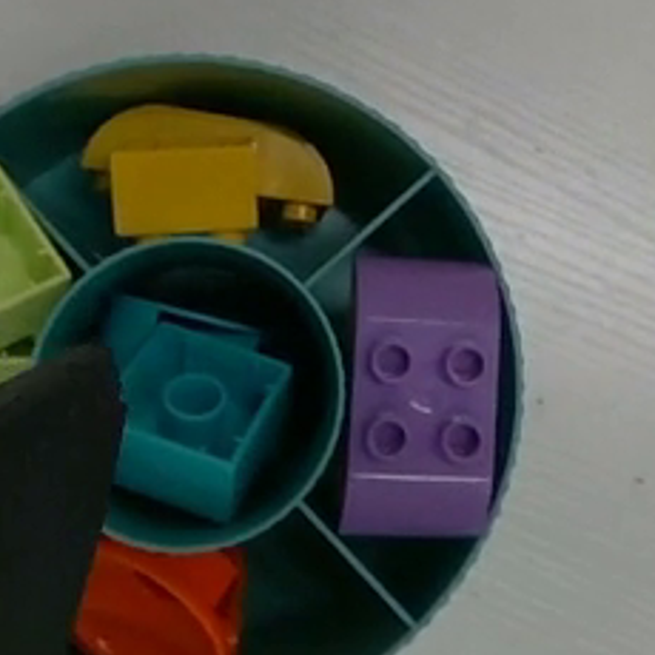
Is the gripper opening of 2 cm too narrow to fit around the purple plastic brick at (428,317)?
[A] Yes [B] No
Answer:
A
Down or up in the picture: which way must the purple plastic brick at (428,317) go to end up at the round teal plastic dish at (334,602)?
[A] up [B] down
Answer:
B
